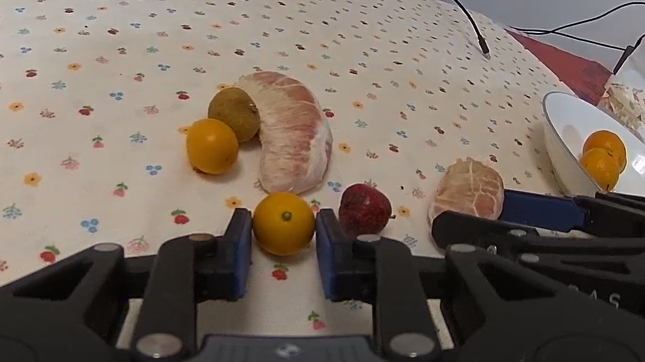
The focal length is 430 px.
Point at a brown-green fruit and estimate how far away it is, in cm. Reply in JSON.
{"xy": [231, 105], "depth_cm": 21.0}
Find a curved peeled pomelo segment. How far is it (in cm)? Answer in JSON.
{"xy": [296, 136], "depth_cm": 21.5}
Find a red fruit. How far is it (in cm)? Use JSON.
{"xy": [363, 204], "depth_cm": 18.3}
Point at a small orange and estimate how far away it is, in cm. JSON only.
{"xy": [602, 139], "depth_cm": 30.0}
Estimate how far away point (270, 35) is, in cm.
34.0
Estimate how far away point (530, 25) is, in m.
1.076
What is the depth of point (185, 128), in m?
0.218
